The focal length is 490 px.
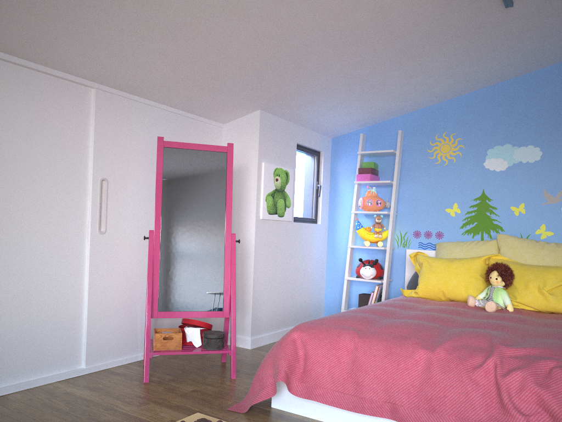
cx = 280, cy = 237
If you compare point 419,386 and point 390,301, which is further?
point 390,301

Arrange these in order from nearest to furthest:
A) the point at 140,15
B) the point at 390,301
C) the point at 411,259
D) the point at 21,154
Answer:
the point at 140,15
the point at 21,154
the point at 390,301
the point at 411,259

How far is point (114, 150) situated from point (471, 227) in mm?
2845

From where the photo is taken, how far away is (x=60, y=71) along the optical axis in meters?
2.73

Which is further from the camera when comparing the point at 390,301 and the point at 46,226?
the point at 390,301

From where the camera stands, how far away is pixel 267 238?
3894 mm

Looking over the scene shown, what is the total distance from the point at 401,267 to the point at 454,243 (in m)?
0.59

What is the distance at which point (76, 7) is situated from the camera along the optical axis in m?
2.20

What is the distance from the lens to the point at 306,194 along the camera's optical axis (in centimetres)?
451

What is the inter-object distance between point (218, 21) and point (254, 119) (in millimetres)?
1301

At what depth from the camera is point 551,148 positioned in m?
3.73

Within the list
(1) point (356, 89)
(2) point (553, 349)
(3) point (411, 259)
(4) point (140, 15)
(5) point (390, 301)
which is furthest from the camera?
(3) point (411, 259)

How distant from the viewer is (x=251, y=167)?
378 cm

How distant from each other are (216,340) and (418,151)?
248 centimetres

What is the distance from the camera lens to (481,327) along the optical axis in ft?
8.22

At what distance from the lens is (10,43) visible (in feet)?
7.84

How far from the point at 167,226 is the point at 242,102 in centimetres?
112

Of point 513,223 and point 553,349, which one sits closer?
point 553,349

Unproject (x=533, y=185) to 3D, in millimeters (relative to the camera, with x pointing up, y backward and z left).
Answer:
(403, -3788, -1970)

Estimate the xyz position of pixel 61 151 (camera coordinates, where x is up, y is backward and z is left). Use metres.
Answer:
(0.49, -2.79, 1.26)

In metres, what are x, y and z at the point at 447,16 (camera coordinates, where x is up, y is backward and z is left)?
(1.26, -2.77, -0.95)

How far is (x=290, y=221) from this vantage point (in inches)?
164

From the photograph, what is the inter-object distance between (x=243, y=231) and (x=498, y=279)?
1854 mm
